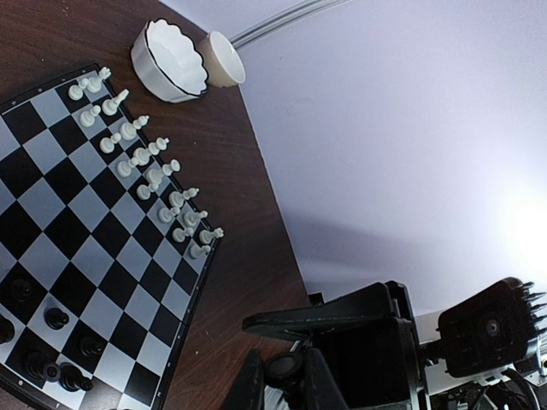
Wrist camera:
I want the one farther from the camera, the spot at column 165, row 154 or the spot at column 432, row 281. The spot at column 432, row 281.
how far is the spot at column 507, row 80 from the spot at column 165, row 154 in real life
A rough figure will do. 74 centimetres.
What is the depth value of the spot at column 200, row 234? A rough figure will do. 34 centimetres.
camera to the spot at column 279, row 95 distance pls
A rough figure will do. 69 centimetres.
Please report the distance between the lens and the spot at column 507, row 80. A rough figure will do. 49 centimetres.
please estimate depth for the spot at column 211, row 24
A rough figure will do. 59 centimetres.
What depth does the camera see the spot at column 509, row 118 at? A rough figure will do. 50 centimetres.
Find the real distance, not the image one, between the spot at column 279, row 95 and the spot at column 432, row 281. A rough figure will do. 59 centimetres.
